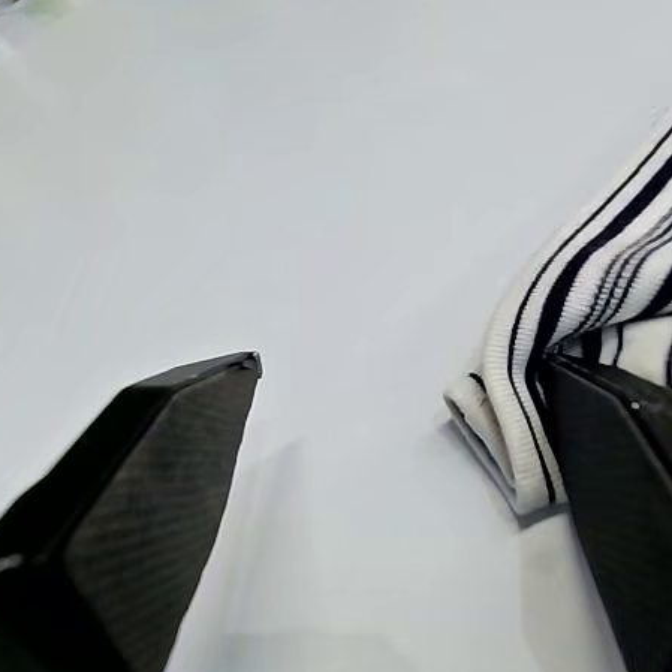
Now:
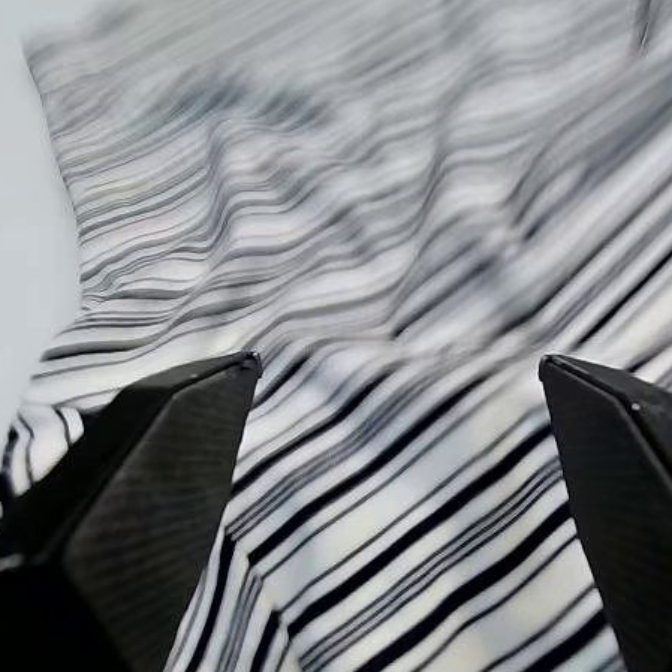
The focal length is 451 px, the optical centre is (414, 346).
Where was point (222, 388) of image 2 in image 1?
on the gripper
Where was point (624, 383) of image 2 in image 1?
on the gripper
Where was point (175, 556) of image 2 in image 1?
on the gripper
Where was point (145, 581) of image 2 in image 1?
on the gripper
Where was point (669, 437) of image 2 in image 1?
on the gripper
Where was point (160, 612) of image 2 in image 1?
on the gripper
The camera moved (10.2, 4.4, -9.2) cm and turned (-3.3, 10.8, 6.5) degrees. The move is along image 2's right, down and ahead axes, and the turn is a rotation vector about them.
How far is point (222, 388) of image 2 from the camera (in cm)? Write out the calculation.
In image 1: it moves with the camera, so can't triangulate
Depth ≈ 8.3 cm
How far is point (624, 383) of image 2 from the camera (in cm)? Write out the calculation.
In image 1: it moves with the camera, so can't triangulate
Depth ≈ 7.5 cm
